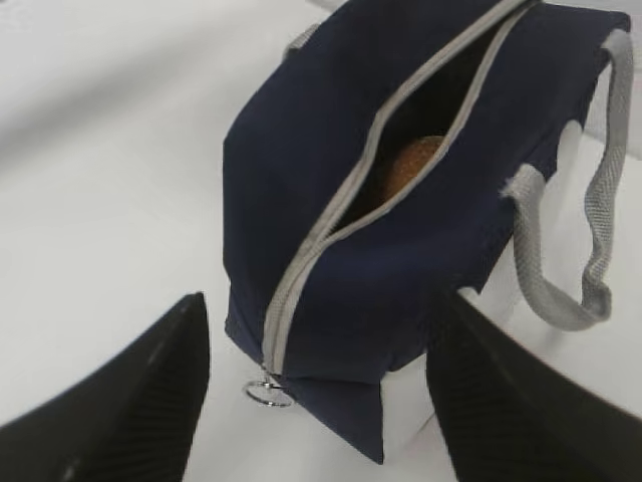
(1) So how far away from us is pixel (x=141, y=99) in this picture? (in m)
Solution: 0.504m
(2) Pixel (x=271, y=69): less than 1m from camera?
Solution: yes
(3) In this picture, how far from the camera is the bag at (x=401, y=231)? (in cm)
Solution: 17.7cm
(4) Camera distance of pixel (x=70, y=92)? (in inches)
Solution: 20.0in
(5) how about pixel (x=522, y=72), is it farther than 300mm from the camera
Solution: no
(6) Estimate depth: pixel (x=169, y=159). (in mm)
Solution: 452mm
